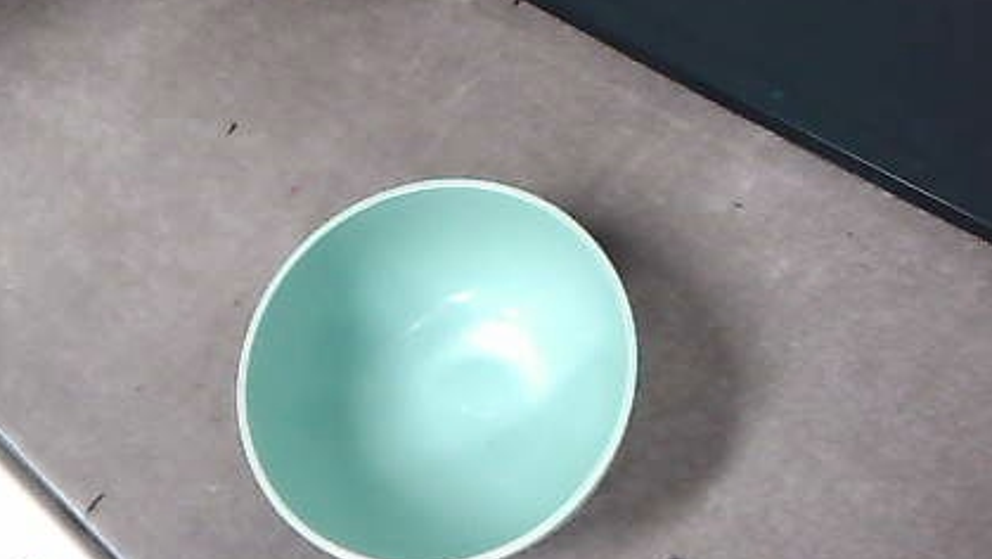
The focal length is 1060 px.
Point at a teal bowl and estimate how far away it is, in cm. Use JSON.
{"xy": [436, 363], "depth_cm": 36.3}
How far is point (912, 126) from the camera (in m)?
0.332
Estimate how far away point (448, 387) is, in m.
0.359
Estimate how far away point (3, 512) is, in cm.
41.1
